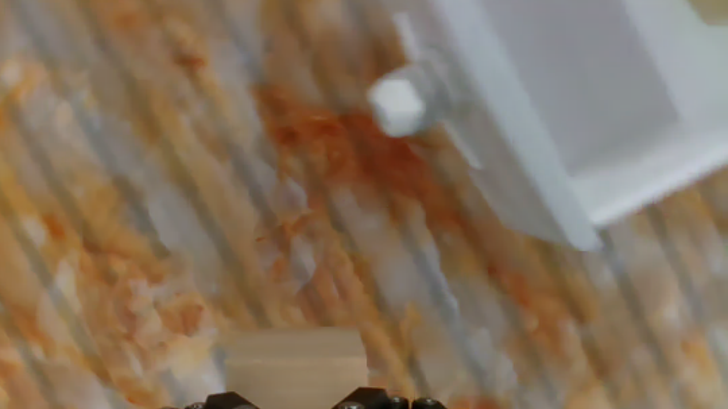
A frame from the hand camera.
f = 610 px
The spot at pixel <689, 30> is 10.6 centimetres above the table.
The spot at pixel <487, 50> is 18.7 centimetres above the table.
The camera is 43.1 centimetres above the table.
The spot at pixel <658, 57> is 10.3 centimetres above the table.
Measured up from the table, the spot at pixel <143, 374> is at 0.0 centimetres.
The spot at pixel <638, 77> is 10.0 centimetres above the table.
